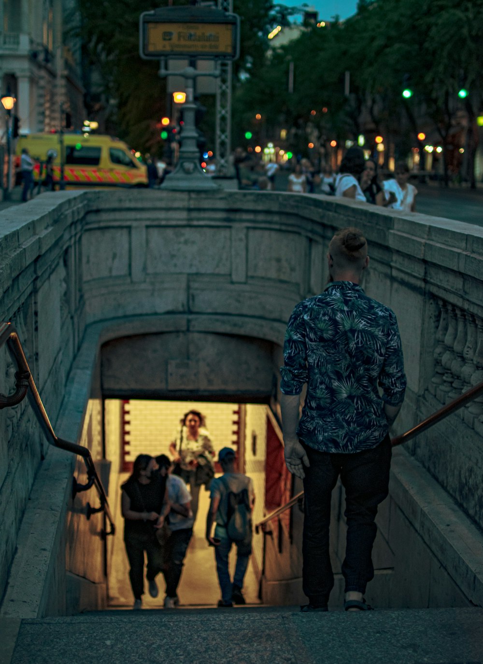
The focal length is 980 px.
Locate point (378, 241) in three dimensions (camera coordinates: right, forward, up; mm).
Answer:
(967, 6879, 637)

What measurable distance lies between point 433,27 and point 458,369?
114ft

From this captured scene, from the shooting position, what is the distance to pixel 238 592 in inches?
405

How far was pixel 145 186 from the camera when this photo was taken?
31.0 metres

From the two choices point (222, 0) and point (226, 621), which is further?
point (222, 0)

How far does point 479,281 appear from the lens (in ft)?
15.6

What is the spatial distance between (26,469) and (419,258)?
258cm

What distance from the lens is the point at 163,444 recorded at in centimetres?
1884

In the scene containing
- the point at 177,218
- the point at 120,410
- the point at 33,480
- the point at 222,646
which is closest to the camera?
the point at 222,646

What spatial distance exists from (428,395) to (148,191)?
7025 mm

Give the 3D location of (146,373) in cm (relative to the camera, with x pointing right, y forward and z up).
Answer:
(-125, 1290, -55)

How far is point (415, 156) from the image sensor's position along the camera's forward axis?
71.8 meters

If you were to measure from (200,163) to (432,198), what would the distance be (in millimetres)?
15488

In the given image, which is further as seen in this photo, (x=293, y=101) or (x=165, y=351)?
(x=293, y=101)

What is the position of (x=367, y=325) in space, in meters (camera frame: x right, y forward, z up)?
(0.54, 4.21, 0.03)

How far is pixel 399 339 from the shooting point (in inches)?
166

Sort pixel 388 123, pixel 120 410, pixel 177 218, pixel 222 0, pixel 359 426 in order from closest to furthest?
pixel 359 426 < pixel 177 218 < pixel 120 410 < pixel 222 0 < pixel 388 123

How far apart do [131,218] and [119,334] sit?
4.65 feet

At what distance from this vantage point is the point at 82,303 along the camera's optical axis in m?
10.6

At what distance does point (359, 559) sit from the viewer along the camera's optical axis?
4.57m

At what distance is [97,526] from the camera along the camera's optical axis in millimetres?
9586

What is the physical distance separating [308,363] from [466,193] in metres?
35.9

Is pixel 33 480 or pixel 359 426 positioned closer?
pixel 359 426
